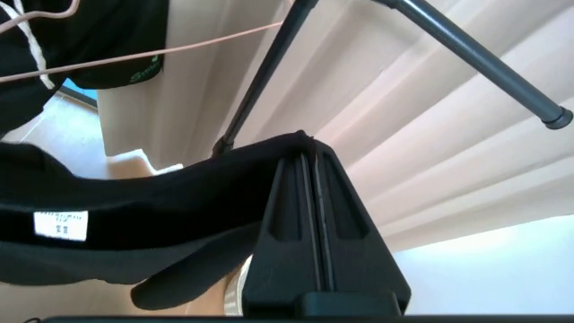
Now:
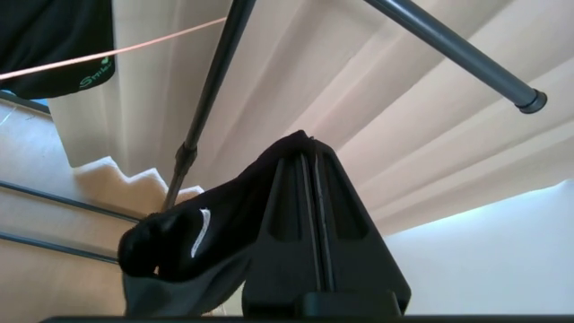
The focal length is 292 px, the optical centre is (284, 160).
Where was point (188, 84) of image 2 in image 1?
[225, 86]
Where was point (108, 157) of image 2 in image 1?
[140, 150]
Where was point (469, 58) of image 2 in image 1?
[500, 74]
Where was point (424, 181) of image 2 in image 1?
[445, 197]
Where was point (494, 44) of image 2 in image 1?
[525, 65]
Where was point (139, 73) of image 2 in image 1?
[182, 72]
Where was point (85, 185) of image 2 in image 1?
[117, 174]
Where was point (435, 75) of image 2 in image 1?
[464, 92]
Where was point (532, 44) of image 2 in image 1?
[564, 67]
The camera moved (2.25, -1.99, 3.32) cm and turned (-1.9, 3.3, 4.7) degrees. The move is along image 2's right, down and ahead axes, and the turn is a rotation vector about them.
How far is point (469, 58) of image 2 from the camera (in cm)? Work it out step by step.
In image 1: (500, 74)
Lens distortion: small
Corrected for the turn = (500, 74) rotated by (1.9, -3.3, -4.7) degrees = (469, 51)
Shift in y = 51 − 58 = -7 px, too small to triangulate
Estimated depth ≈ 25.4 cm
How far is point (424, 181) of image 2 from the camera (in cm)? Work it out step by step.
In image 1: (445, 197)
Lens distortion: small
Corrected for the turn = (445, 197) rotated by (1.9, -3.3, -4.7) degrees = (425, 174)
Shift in y = 174 − 181 = -7 px, too small to triangulate
Estimated depth ≈ 89.9 cm
